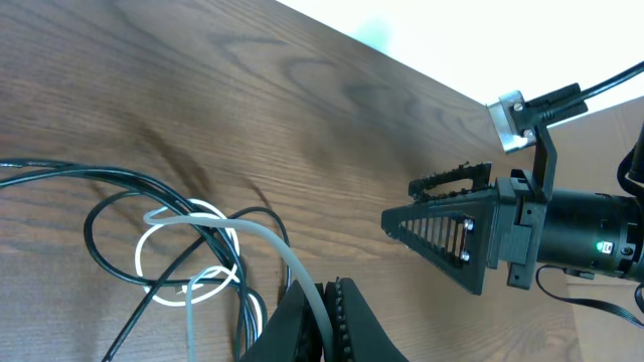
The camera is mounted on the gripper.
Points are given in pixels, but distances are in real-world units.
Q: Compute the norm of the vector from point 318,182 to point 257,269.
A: 13.6 centimeters
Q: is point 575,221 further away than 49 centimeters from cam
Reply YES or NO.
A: NO
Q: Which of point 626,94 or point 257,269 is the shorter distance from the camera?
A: point 257,269
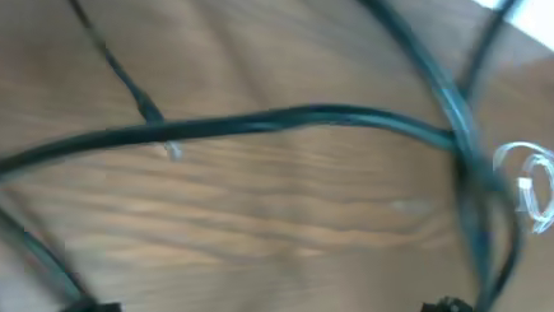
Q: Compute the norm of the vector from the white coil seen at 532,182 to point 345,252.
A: 44.6 centimeters
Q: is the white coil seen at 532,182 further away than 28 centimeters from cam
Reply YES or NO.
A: YES
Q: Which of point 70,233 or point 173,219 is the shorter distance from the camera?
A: point 70,233
